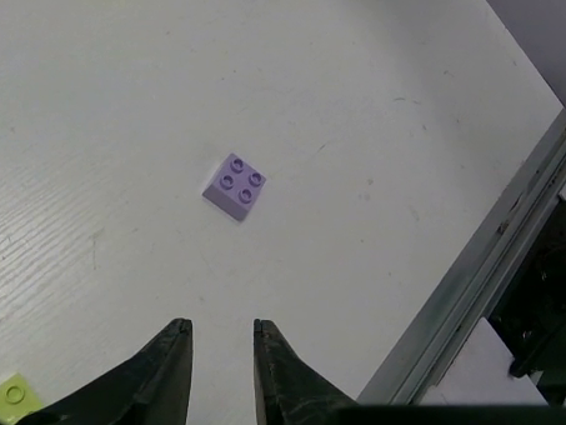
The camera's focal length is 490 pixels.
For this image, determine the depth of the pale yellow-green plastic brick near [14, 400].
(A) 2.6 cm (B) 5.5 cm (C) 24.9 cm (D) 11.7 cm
C
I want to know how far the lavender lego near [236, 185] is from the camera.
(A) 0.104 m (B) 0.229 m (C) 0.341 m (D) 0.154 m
C
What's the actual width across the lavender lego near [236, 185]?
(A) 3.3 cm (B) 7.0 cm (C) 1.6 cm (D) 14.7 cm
A
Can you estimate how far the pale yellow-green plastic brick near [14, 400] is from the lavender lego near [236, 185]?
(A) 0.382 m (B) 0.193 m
B
